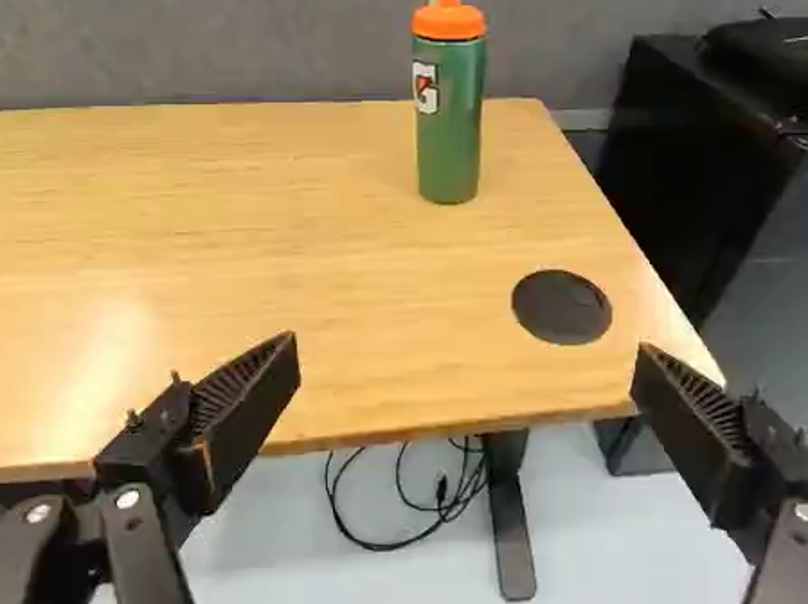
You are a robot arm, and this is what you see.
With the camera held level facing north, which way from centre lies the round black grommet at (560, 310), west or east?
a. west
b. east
b
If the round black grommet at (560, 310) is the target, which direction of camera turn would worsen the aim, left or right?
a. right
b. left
b
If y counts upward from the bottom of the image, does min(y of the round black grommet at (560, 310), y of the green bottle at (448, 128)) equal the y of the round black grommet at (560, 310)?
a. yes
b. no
a
